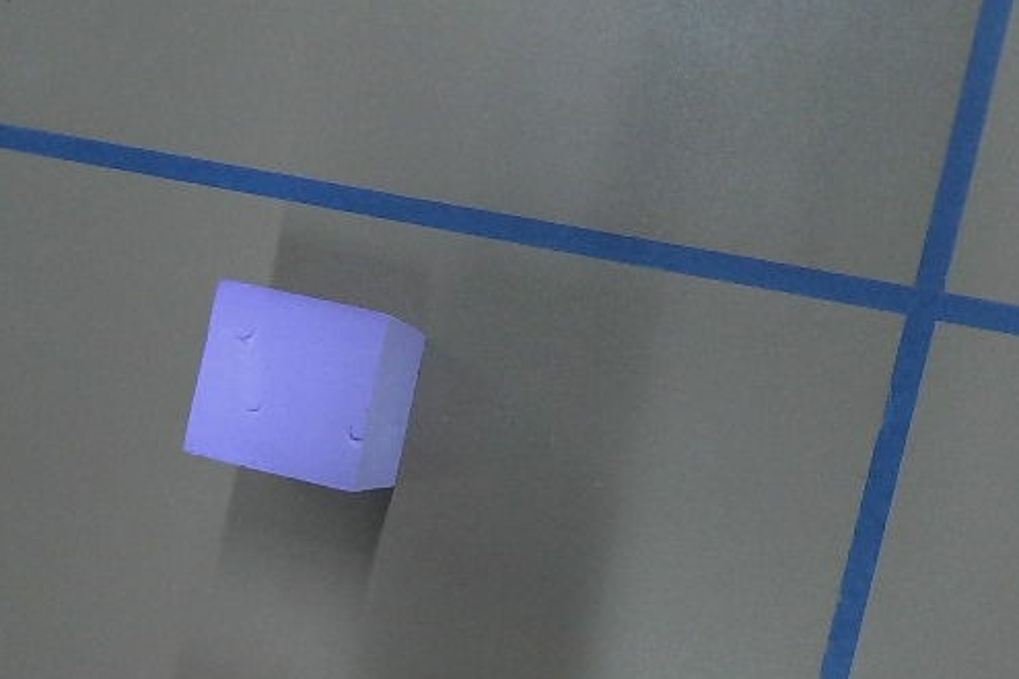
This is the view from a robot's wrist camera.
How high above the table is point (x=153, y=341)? 0.000 meters.
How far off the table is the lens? 0.363 meters.
